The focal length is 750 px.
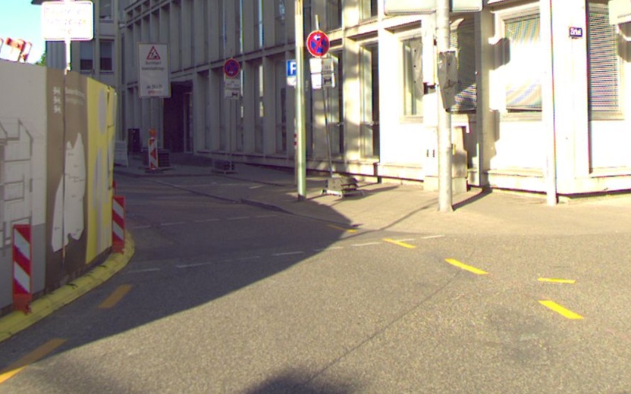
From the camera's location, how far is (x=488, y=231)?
11.4 meters

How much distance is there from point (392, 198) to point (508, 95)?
330cm

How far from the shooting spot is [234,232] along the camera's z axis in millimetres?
11345

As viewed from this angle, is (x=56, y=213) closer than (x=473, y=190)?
Yes

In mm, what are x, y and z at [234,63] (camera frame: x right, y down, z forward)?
(-2680, -4242, 24441)

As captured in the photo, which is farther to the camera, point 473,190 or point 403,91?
point 403,91

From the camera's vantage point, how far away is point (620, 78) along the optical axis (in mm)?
15566

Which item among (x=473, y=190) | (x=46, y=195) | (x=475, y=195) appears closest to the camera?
(x=46, y=195)

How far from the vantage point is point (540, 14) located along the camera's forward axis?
1511cm

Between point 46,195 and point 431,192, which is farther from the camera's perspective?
point 431,192

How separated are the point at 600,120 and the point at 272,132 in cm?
1363

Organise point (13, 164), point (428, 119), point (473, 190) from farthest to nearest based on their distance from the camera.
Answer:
point (428, 119), point (473, 190), point (13, 164)

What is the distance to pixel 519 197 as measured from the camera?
1519 centimetres

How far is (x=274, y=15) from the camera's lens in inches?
1039

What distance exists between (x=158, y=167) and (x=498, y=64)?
13.8 meters

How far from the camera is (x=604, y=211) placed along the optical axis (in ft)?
43.0

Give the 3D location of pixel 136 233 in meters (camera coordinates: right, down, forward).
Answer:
(-2.66, 0.53, 11.13)

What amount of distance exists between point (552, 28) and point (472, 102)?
3.33 m

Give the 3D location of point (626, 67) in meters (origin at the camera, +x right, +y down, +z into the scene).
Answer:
(6.26, -2.53, 15.47)

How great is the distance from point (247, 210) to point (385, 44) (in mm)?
7110

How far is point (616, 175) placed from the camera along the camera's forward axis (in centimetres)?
1501

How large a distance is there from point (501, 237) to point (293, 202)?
589 centimetres

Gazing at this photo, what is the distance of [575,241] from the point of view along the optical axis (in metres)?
10.2
